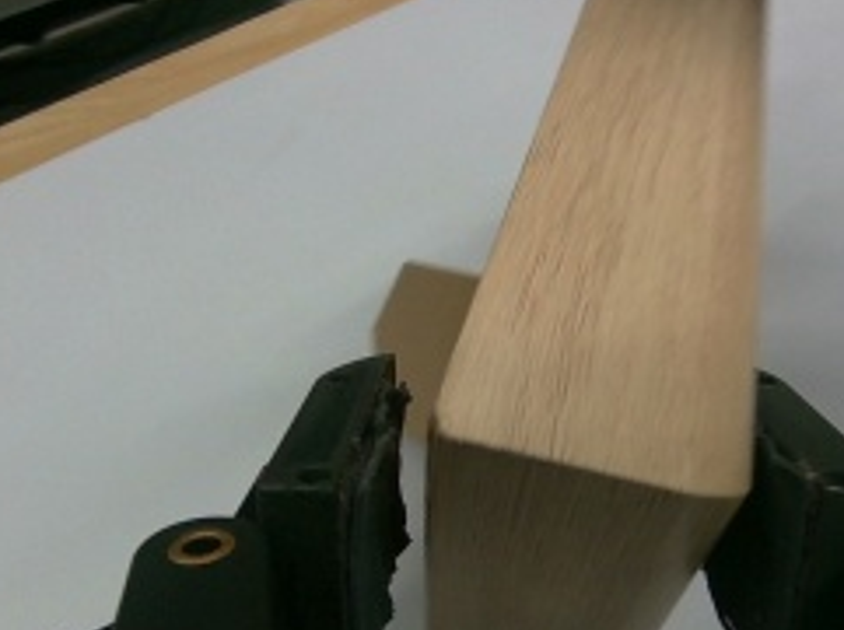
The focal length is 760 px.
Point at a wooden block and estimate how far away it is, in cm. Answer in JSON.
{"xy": [590, 477], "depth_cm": 7.1}
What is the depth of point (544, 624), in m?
0.091
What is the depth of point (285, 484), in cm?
7.4
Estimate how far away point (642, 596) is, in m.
0.083
